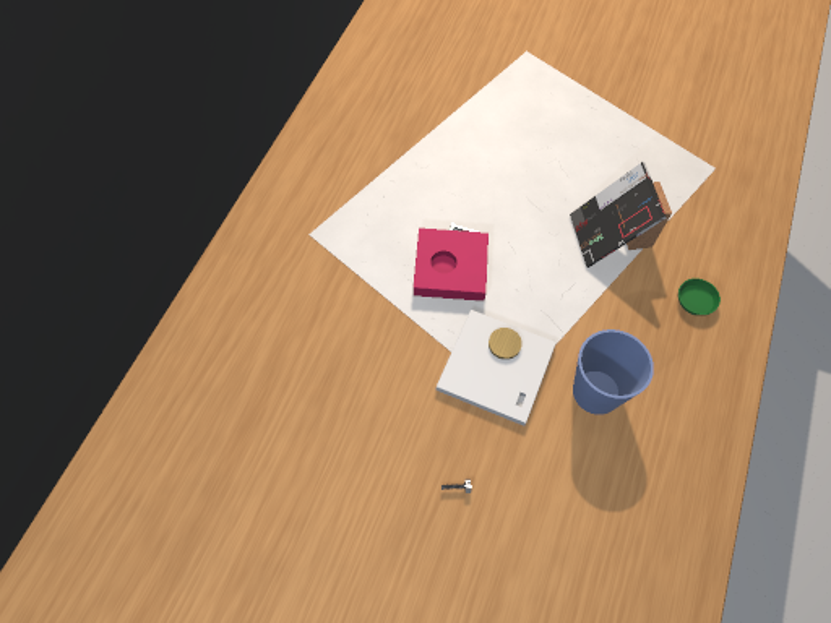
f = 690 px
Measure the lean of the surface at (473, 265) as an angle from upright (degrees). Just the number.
90
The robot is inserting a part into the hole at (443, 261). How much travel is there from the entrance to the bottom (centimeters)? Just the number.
1.2
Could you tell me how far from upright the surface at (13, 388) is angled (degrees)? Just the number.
0
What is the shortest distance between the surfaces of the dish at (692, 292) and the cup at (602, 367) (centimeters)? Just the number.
12.7
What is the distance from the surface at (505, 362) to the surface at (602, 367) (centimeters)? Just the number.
11.2
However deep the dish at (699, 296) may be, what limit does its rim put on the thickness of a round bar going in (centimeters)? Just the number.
4.8
